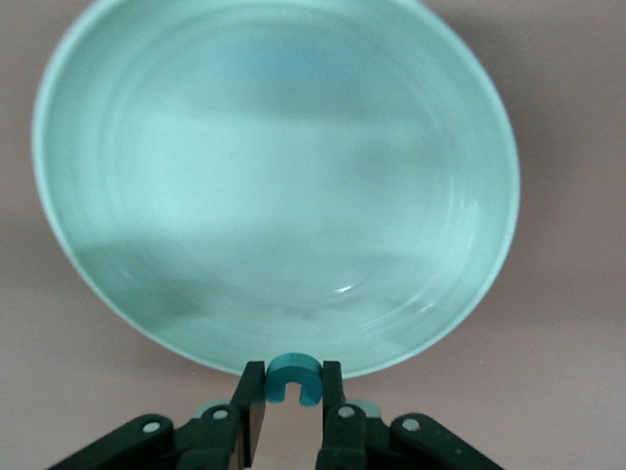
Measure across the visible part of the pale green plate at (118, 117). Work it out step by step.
True span ≈ 19.2 cm
Opposite edges: (38, 188), (518, 188)
Span in the image = 518 - 38 = 480 px
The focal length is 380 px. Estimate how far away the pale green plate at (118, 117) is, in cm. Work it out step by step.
Distance from the camera = focal length * true span / span in the image = 380 * 19.2 / 480 = 15.2 cm
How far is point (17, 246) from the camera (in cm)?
20.7
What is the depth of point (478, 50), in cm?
14.2
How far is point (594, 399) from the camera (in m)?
0.25
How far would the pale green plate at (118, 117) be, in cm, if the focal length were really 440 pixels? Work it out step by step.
Distance from the camera = focal length * true span / span in the image = 440 * 19.2 / 480 = 17.6 cm
